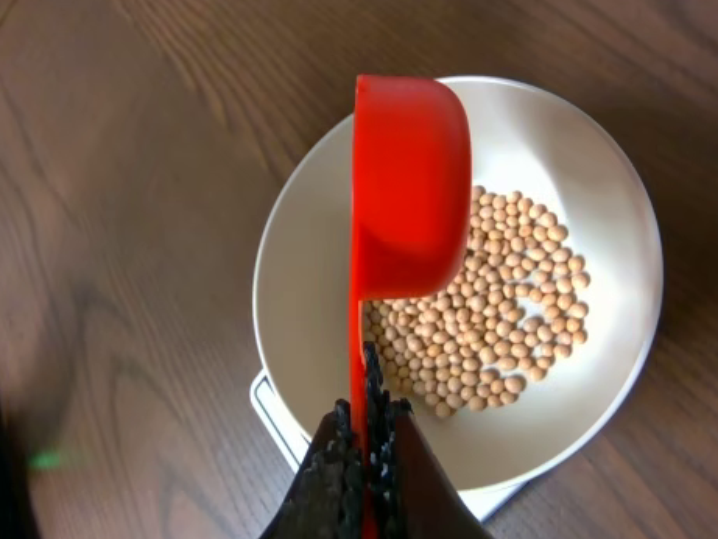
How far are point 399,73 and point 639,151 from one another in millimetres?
165

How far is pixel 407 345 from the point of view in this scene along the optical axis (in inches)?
10.30

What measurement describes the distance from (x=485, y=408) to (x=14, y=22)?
2.628ft

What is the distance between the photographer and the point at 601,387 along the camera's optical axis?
17.9 centimetres

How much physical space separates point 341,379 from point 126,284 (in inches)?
10.96

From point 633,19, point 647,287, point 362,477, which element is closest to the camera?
point 362,477

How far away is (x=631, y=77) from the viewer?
27.7cm

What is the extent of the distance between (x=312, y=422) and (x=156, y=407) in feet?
0.756

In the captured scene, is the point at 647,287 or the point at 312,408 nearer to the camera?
the point at 647,287

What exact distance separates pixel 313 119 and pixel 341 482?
1.122 feet

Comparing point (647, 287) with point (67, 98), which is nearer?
point (647, 287)

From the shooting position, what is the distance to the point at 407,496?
0.208 feet

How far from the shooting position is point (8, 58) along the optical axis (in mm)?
664

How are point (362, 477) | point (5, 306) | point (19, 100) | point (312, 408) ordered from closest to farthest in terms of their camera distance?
point (362, 477)
point (312, 408)
point (5, 306)
point (19, 100)

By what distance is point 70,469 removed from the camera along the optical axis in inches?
16.88

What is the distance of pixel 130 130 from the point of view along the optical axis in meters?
0.494

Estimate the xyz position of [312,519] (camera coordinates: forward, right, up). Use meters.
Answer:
(0.064, -0.006, -0.032)

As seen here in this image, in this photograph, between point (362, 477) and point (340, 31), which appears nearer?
point (362, 477)

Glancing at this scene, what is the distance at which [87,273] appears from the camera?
476 millimetres

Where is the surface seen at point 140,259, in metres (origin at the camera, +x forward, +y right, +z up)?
(0.442, -0.192, 0.009)

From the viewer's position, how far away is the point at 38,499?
442mm

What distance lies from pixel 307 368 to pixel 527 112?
0.486 ft

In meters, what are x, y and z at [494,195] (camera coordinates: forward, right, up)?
(0.250, 0.067, 0.036)
